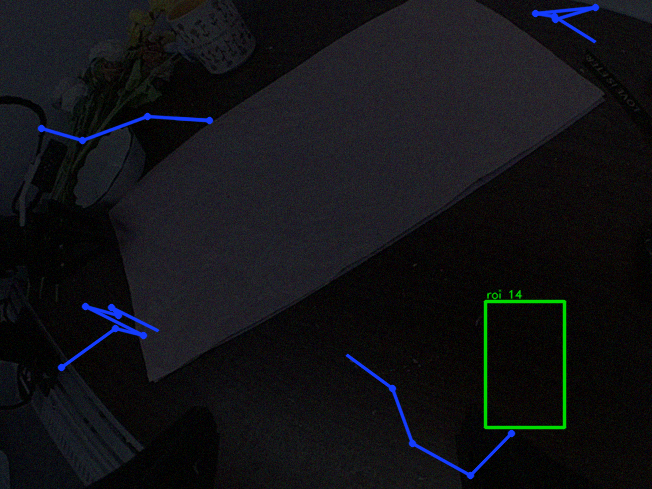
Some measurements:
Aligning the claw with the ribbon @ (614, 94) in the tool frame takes 295 millimeters right and 128 millimeters up.
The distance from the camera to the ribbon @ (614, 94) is 253 millimeters.
